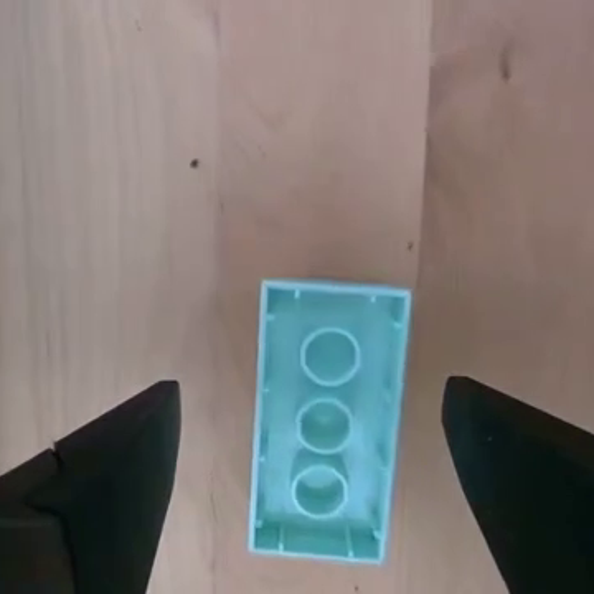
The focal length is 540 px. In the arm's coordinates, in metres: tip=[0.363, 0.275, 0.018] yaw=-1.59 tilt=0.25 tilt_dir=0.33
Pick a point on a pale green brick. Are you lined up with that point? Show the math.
Pale green brick: pixel (330, 419)
Where the gripper would land: (309, 386)
Gap right in the picture ~ 0.005 m
Gap up in the picture ~ -0.008 m
Picture right, in the arm's axes = (cos(yaw), sin(yaw)) = (cos(-1.59), sin(-1.59)) = (-0.019, -1.000)
Picture up, in the arm's axes = (-sin(yaw), cos(yaw)) = (1.000, -0.019)
Move = gap right * picture right + gap up * picture up = 0.005 * (-0.019, -1.000) + (-0.008) * (1.000, -0.019) = (-0.008, -0.005) m
Target = tip + move = (0.363, 0.275) + (-0.008, -0.005) = (0.355, 0.270) m
Distance to move = sqrt((-0.008)**2 + (-0.005)**2) = 0.009 m
Lined up (within 0.02 m)? 0.009 < 0.02, so yes
